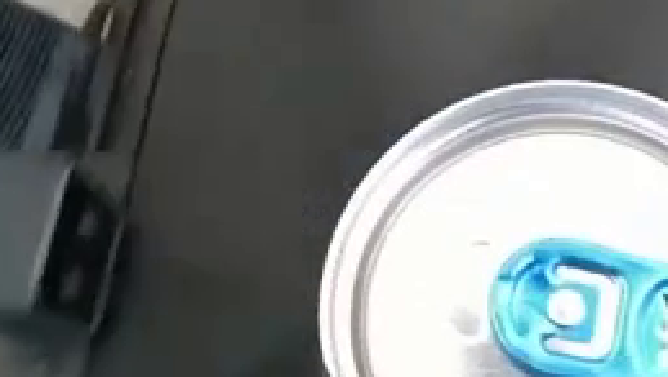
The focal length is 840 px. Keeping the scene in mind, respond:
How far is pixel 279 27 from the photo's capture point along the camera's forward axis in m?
0.300

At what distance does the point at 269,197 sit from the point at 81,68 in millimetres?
75

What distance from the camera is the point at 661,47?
0.293 metres

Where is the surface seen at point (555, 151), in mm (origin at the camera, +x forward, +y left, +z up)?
(85, -23, 4)

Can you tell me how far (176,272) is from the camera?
0.885 ft

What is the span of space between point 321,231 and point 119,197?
6.4 centimetres

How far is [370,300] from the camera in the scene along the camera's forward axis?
0.273ft

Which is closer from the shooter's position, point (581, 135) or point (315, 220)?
point (581, 135)

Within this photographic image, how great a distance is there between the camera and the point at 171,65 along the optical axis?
296 mm

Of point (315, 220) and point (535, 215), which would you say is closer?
point (535, 215)

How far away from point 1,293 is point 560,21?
0.202 metres

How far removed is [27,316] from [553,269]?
0.549 ft

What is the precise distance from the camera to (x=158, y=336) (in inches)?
10.33

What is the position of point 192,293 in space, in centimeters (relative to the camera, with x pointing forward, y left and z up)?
(26.7, 4.3, -3.2)

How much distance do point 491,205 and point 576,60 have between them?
0.736ft

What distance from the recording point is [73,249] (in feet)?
0.761

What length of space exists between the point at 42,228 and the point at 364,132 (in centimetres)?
11.0

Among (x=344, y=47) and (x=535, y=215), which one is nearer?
(x=535, y=215)

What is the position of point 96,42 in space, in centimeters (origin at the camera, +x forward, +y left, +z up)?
(29.9, 7.9, 5.0)

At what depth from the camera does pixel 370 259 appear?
84 millimetres

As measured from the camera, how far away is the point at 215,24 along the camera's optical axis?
0.301 m
